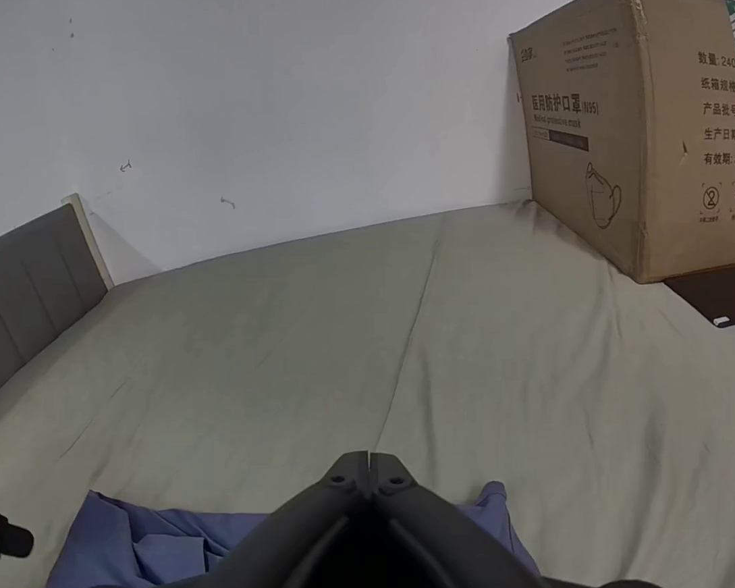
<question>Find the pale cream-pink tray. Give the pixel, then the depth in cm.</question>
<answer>Can't see any pale cream-pink tray.</answer>
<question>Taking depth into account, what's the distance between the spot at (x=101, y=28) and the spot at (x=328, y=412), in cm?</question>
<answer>137.6</answer>
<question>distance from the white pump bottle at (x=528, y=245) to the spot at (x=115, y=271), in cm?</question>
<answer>Not found.</answer>
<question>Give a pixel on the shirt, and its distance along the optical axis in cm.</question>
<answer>(x=168, y=542), 28.4 centimetres</answer>
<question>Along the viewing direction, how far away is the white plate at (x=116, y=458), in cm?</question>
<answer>Not visible.</answer>
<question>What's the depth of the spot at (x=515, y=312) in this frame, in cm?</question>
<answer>54.9</answer>
